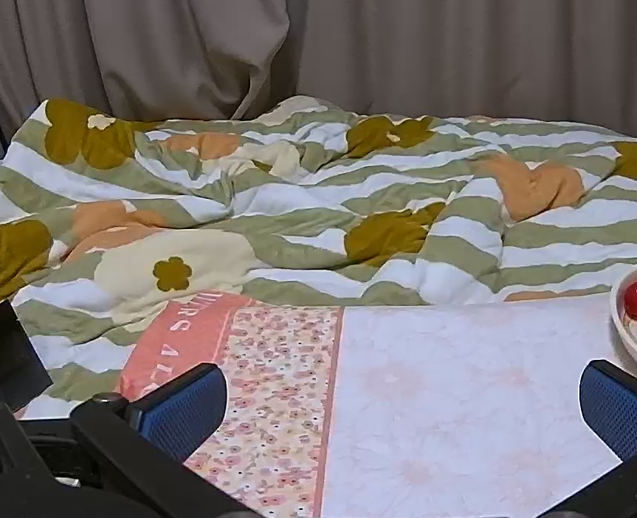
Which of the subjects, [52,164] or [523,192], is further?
[52,164]

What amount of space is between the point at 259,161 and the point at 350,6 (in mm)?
544

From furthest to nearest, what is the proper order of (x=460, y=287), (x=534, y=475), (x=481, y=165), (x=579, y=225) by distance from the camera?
(x=481, y=165), (x=579, y=225), (x=460, y=287), (x=534, y=475)

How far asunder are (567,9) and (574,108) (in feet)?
1.07

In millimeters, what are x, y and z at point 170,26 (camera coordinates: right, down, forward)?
(-422, -625, 1381)

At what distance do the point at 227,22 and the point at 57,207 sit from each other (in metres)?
0.65

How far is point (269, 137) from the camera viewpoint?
1.33 m

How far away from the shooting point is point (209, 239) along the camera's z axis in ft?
3.13

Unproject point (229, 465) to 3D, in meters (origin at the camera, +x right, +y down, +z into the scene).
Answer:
(-0.073, 0.159, 0.405)

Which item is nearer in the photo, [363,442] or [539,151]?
[363,442]

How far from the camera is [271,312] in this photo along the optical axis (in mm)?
553

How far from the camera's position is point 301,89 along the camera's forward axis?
1.55 metres

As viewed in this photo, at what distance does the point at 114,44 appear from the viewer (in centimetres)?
140.1

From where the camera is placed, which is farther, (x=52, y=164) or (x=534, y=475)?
(x=52, y=164)

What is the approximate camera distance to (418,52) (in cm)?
148.7

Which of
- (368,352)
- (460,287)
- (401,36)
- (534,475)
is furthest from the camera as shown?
(401,36)

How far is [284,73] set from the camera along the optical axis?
5.006 feet

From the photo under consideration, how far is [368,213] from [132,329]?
1.616 feet

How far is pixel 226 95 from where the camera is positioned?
60.28 inches

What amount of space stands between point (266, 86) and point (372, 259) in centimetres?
78.3

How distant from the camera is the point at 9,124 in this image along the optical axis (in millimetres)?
1564

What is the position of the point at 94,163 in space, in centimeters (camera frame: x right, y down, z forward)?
(-50.2, -20.4, 113.9)

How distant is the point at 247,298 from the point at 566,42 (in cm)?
132.4
